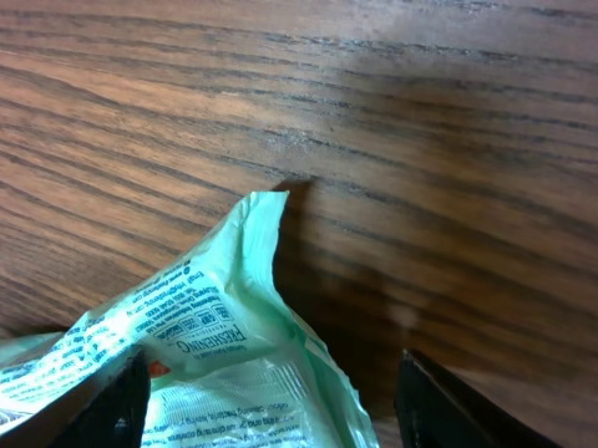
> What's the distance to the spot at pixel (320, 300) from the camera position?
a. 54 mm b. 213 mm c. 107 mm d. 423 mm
c
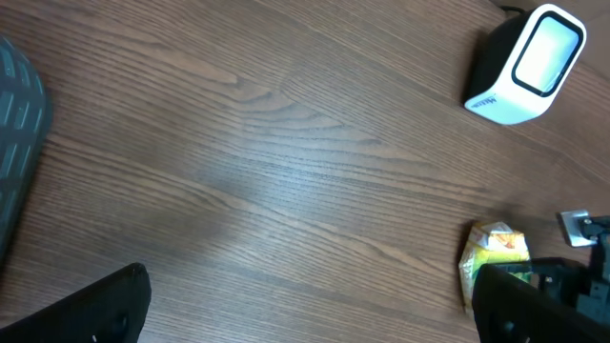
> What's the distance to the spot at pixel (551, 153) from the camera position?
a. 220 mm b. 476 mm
b
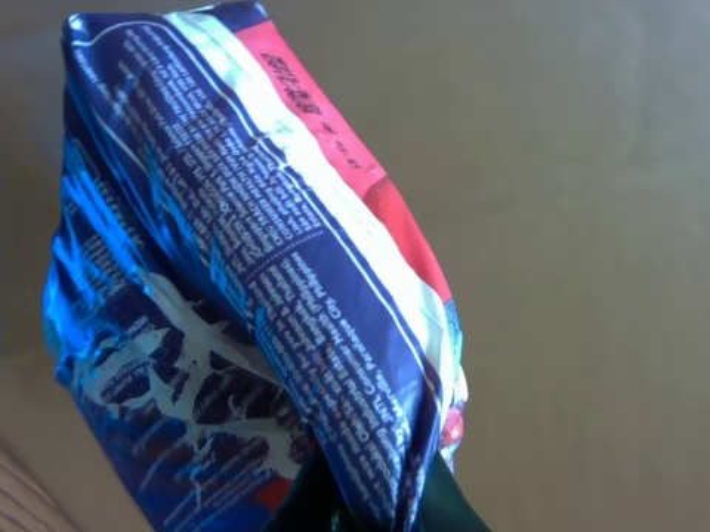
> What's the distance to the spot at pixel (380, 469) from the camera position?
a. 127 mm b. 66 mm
b
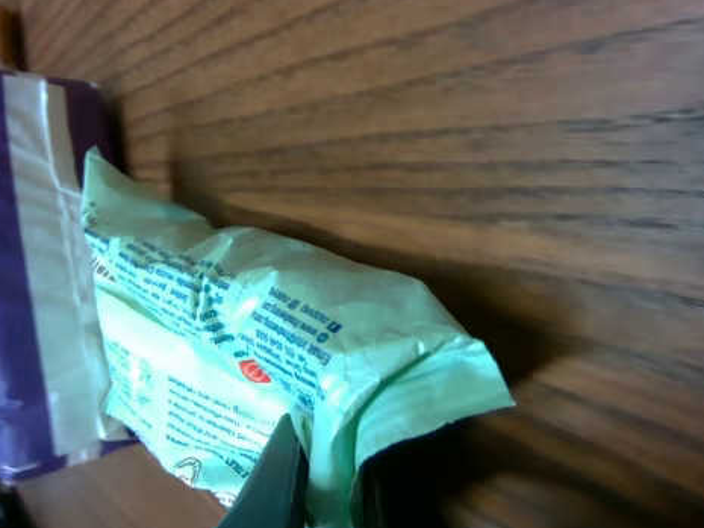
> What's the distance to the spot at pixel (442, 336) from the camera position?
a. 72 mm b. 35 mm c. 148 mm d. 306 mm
a
